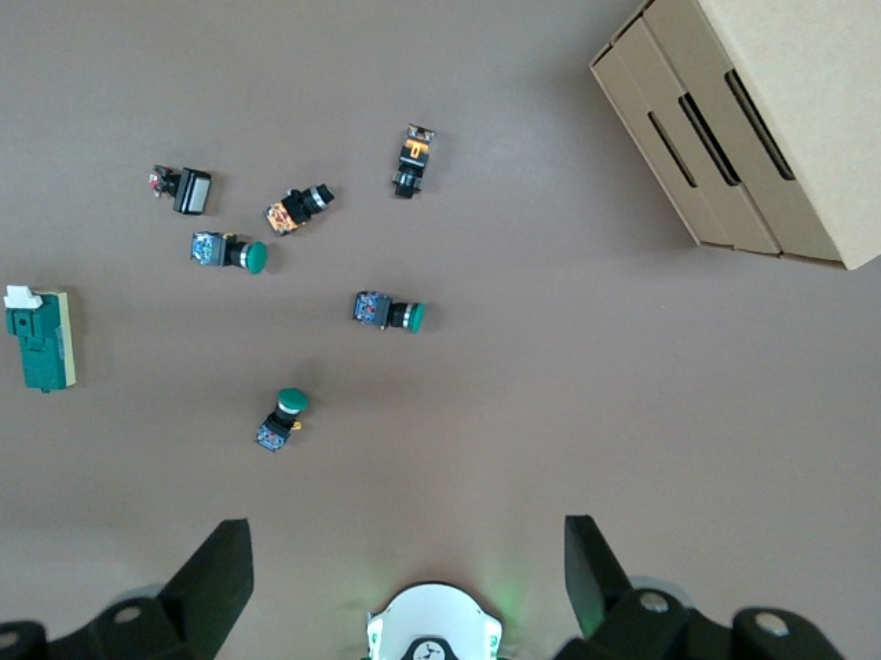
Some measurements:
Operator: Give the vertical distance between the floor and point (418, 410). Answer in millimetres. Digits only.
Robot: 0
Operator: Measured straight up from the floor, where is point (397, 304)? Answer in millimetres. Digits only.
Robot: 19
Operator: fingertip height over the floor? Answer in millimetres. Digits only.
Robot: 492
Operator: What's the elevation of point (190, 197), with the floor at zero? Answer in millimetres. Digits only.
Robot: 29
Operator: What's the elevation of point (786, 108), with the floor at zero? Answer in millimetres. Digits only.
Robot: 253
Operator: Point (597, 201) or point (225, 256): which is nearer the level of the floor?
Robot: point (597, 201)
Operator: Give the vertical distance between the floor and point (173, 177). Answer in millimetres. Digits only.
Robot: 19
